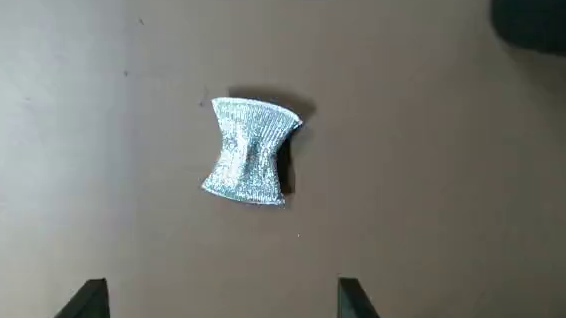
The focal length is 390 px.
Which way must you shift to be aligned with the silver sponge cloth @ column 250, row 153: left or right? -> From what I can see, right.
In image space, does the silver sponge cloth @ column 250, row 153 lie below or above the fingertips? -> In the 2D image, the silver sponge cloth @ column 250, row 153 is above the fingertips.
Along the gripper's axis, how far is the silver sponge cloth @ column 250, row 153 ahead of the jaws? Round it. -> 10 in ahead.
